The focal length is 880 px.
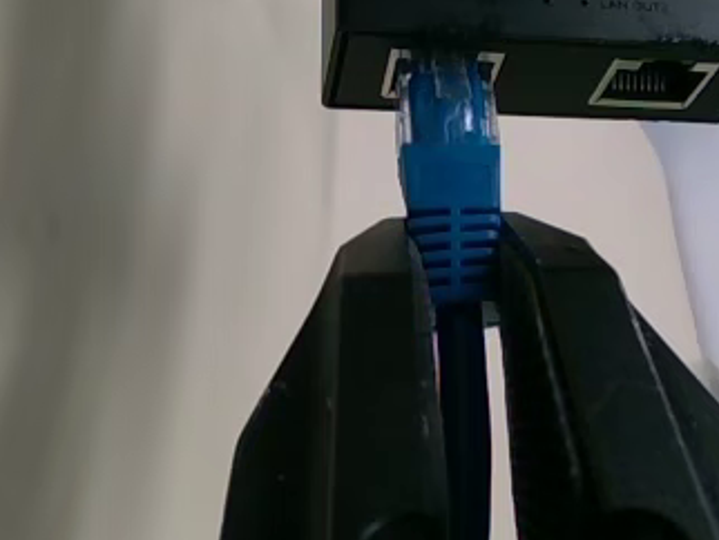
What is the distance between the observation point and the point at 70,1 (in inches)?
7.94

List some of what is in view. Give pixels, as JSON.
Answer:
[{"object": "blue Ethernet cable", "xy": [447, 168]}]

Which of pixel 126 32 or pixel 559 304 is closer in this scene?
pixel 559 304

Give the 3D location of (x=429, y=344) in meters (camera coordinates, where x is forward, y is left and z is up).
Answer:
(0.074, -0.006, -0.006)

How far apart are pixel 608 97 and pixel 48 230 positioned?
0.114m

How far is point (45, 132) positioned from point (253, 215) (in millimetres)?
71

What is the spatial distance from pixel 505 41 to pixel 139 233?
11.7 centimetres

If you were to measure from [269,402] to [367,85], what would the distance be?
0.178ft

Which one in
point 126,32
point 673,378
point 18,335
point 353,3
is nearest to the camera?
point 673,378

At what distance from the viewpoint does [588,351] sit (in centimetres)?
7.1

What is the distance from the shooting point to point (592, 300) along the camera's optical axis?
0.078m

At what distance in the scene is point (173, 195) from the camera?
0.706ft

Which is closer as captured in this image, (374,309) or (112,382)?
(374,309)

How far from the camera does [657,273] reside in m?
0.685

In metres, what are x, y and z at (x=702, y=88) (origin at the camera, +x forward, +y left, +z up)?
(0.116, -0.046, 0.025)

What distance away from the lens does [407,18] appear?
0.106 metres

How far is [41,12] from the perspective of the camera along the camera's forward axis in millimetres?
193

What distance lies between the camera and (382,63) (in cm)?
11.1
